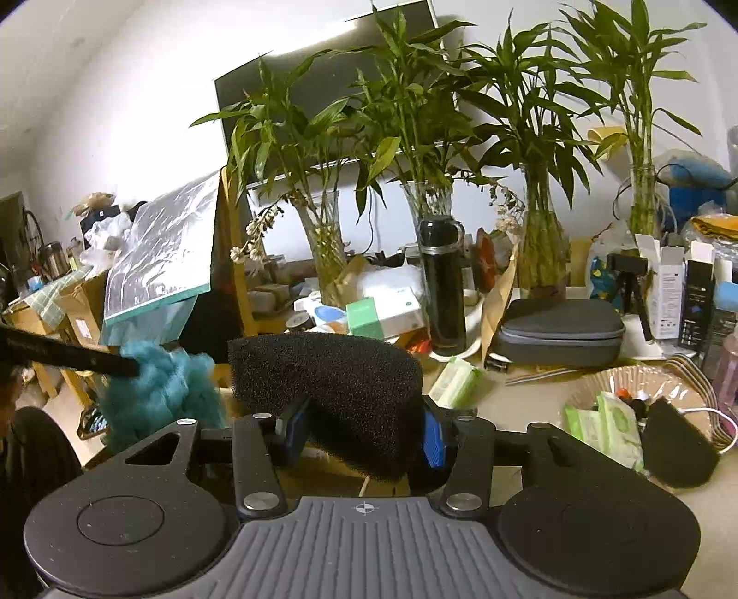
(1) Which is nearer to the camera, would you say: the spot at (x=559, y=107) or the spot at (x=103, y=313)?
Solution: spot at (x=559, y=107)
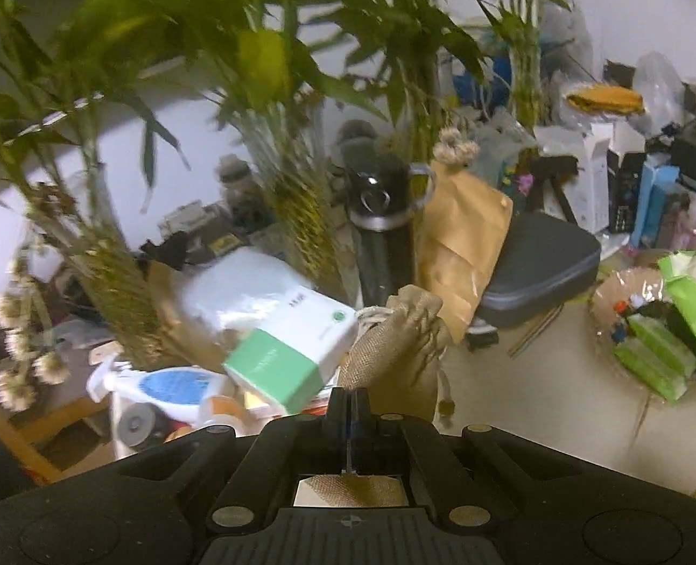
(2) Which is nearer to the camera, would you say: the spot at (x=44, y=410) or the spot at (x=670, y=357)?
Solution: spot at (x=670, y=357)
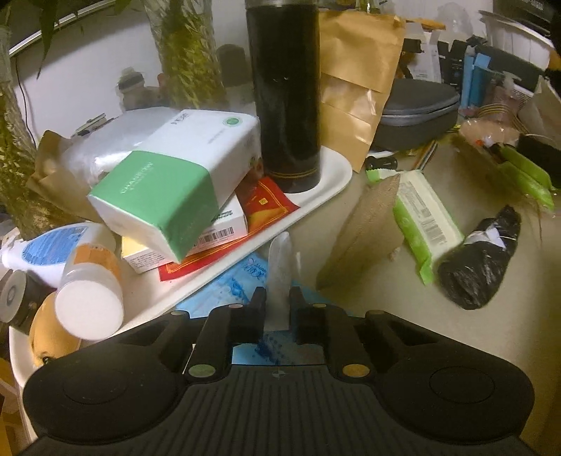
(3) Which is nearer to the camera, would you say: the spot at (x=491, y=250) or the spot at (x=412, y=44)?
Solution: spot at (x=491, y=250)
